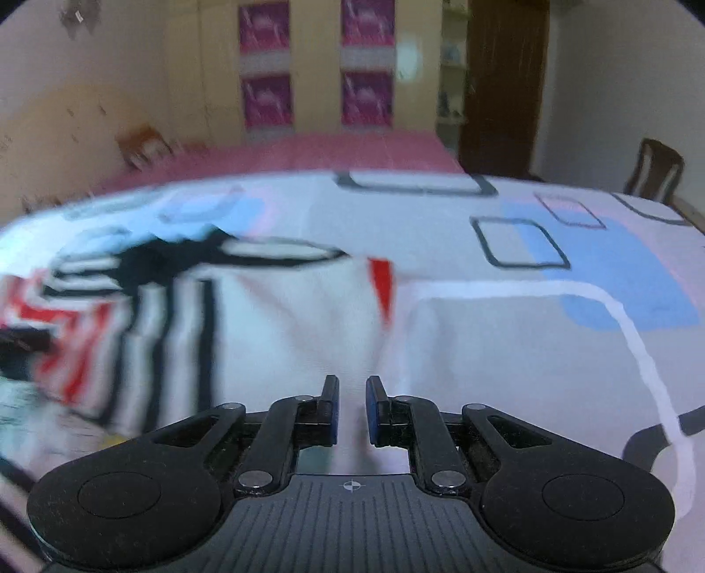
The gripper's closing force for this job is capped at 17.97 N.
Could you estimate how far the white bedsheet near x=551, y=335 is from the camera? Answer: approx. 225 millimetres
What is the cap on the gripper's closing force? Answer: 17.97 N
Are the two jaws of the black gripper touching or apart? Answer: Slightly apart
Need to know the nearer one: the surface at x=469, y=204 or the surface at x=488, y=396. Answer: the surface at x=488, y=396
For this image, is the pink bedspread near x=353, y=150 less than 2000 millimetres away from the camera? Reply YES or NO. Answer: YES
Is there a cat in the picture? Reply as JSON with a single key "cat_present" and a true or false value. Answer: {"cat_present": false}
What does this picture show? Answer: A black two-jaw gripper faces a pale, patterned sheet with a rumpled striped cloth on it, in a room with pale yellow cupboards, a brown door and a chair in the background.
